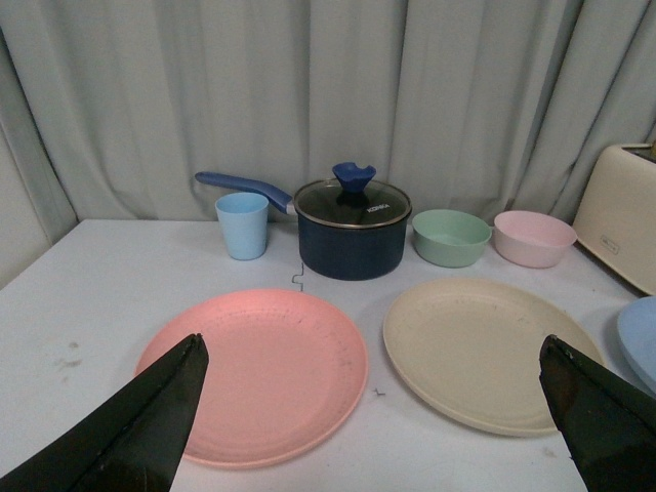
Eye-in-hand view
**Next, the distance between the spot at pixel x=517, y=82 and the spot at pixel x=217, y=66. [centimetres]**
41.7

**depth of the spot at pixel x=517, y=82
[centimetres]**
57.6

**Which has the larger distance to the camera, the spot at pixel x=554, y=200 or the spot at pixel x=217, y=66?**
spot at pixel x=554, y=200

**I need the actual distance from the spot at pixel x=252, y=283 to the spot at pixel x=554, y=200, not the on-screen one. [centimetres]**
51.8

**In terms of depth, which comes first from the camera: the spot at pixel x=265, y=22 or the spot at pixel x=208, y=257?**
spot at pixel x=265, y=22

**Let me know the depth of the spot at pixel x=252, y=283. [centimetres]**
56.6

